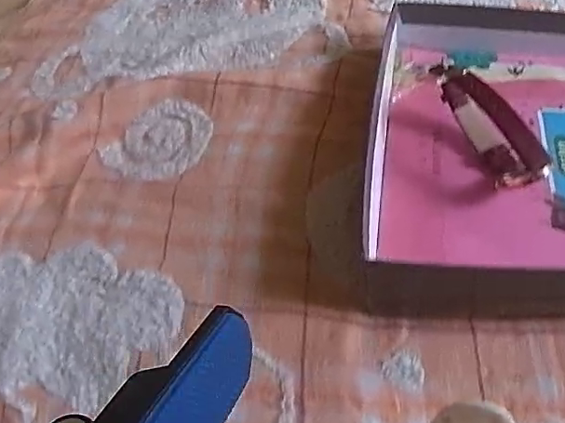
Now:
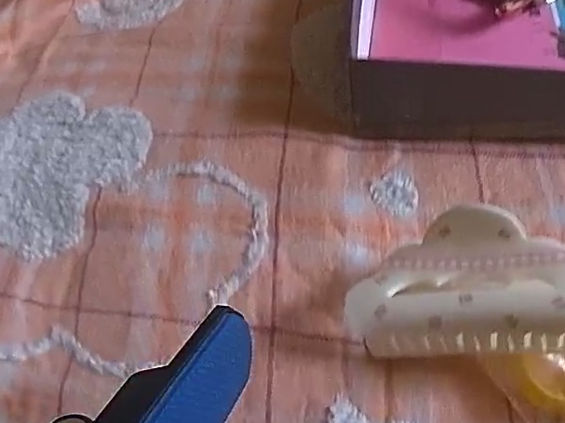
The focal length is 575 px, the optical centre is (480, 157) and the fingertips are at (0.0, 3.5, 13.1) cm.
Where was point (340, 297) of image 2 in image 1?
out of view
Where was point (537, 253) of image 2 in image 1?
out of view
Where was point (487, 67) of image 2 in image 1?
[486, 268]
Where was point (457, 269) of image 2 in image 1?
out of view
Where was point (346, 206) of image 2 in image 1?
[362, 384]
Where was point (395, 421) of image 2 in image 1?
out of view
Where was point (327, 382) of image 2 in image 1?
out of view
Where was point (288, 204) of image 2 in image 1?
[311, 380]
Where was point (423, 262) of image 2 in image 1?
out of view
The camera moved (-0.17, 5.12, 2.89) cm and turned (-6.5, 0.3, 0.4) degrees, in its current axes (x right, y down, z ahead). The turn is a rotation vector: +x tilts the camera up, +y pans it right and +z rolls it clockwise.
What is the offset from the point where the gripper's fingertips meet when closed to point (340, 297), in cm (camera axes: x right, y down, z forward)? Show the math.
Same point in image 1: out of view, so can't triangulate
Depth by eye: about 18.4 cm
Right of the camera: about -4.7 cm
Down from the camera: about 4.7 cm
From the fingertips = (right, down, depth) - fingertips = (-4.7, 4.7, 18.4) - (0.0, 3.5, 13.1) = (-4.7, 1.2, 5.3) cm
Between the fingers? no
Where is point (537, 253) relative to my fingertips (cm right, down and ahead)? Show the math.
Same point in image 1: out of view, so can't triangulate
Depth by eye: about 17.2 cm
Right of the camera = (x - centre x) * depth / focal length = (537 - 480) * 17.2 / 575 = 1.7 cm
Down from the camera = (y - centre y) * depth / focal length = (253 - 157) * 17.2 / 575 = 2.9 cm
From the fingertips = (right, down, depth) - fingertips = (1.7, 2.9, 17.2) - (0.0, 3.5, 13.1) = (1.7, -0.6, 4.1) cm
Between the fingers? no
